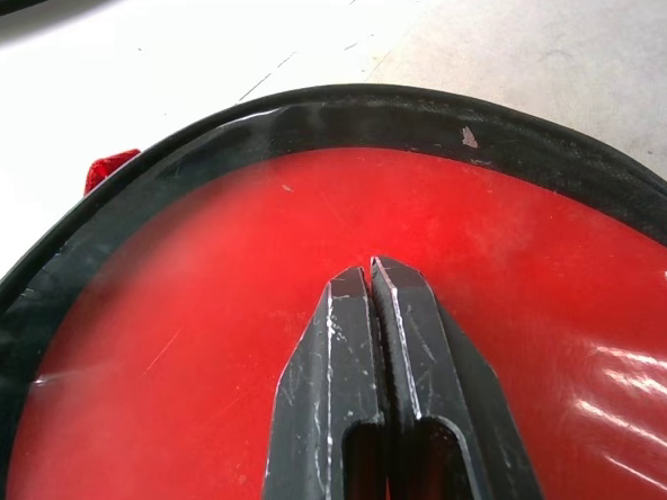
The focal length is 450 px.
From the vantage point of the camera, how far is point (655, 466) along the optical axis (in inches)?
3.62

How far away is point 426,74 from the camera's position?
0.543 ft

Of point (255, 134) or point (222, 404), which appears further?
point (255, 134)

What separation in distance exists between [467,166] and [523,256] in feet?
0.104

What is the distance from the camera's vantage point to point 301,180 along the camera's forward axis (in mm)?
131

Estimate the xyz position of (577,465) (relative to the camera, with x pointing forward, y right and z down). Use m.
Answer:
(0.093, 0.052, 0.046)

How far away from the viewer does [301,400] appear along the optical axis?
0.062 m

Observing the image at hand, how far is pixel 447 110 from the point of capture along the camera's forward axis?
128 millimetres

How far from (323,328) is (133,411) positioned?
61 millimetres

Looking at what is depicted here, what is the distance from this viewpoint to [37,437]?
0.103 metres

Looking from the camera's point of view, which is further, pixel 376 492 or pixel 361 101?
pixel 361 101

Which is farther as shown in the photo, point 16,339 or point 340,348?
point 16,339

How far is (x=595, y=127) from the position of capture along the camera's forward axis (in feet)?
0.494

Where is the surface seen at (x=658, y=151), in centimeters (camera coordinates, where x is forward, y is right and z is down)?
(14.4, 10.6, -3.2)

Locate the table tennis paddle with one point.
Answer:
(250, 324)

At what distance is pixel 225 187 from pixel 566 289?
0.315 ft

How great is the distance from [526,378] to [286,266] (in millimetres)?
65

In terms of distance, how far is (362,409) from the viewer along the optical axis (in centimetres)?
5.8
